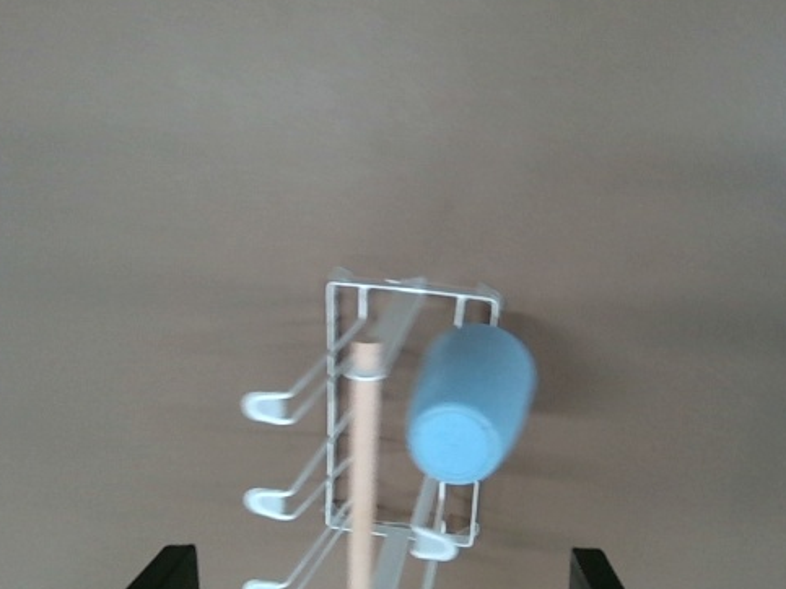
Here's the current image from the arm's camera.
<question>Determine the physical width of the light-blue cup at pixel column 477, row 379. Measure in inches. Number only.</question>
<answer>3</answer>
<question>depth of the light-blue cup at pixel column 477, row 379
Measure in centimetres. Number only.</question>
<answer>37</answer>
